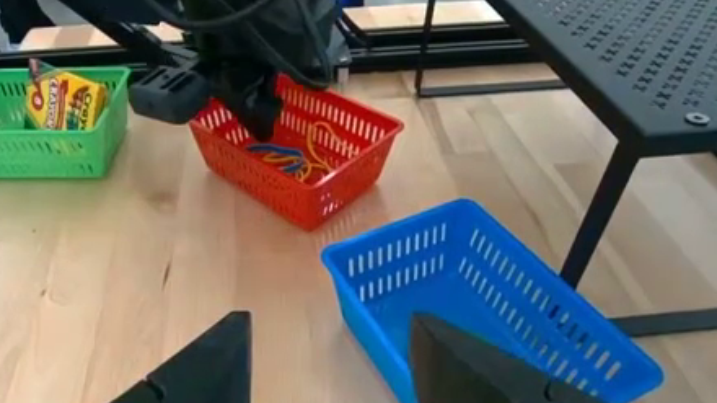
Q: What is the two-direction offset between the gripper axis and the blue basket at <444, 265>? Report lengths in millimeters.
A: Move the gripper 97 mm right and 87 mm down.
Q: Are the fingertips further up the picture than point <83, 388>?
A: Yes.
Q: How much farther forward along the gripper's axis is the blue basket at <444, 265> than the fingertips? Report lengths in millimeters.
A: Approx. 244 mm.
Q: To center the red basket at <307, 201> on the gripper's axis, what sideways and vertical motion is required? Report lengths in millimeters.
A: The in-plane displacement from the gripper axis to the red basket at <307, 201> amounts to 3 mm right and 51 mm down.
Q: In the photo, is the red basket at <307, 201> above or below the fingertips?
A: In the photo, the red basket at <307, 201> is above the fingertips.
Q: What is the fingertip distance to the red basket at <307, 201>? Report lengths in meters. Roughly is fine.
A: Close to 0.28 m.
